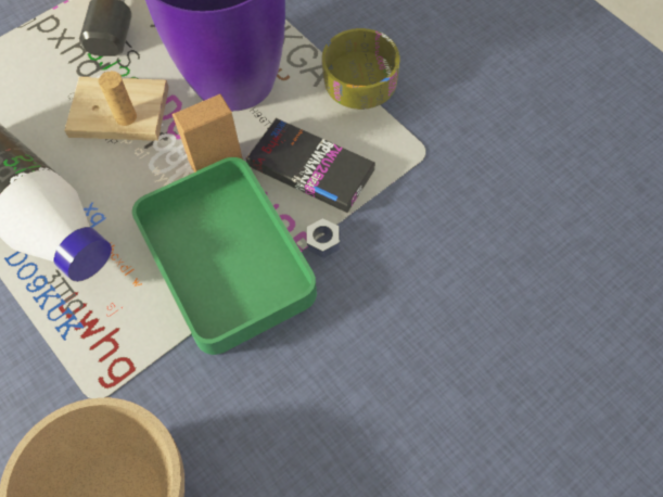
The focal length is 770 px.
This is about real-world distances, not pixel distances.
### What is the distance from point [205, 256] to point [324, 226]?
7.5 centimetres.

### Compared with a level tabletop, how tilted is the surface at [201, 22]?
90 deg.

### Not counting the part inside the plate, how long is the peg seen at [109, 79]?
3.8 centimetres.

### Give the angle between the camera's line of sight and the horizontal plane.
63 deg.

